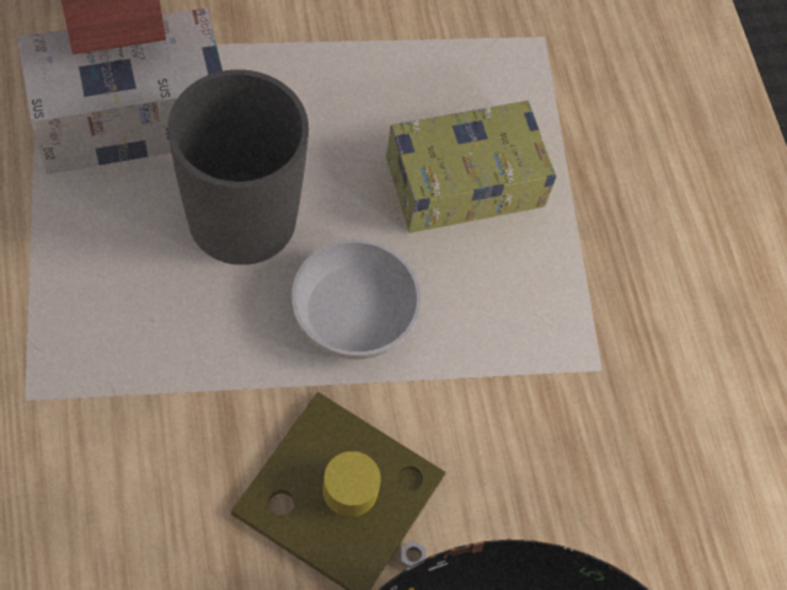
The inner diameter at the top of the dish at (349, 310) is 86 millimetres.
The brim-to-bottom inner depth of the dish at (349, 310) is 22 millimetres.
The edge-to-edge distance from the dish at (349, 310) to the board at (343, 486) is 27 millimetres.
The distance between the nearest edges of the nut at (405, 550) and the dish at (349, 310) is 130 millimetres.
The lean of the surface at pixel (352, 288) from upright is 90 deg.
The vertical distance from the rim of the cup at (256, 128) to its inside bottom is 118 millimetres.
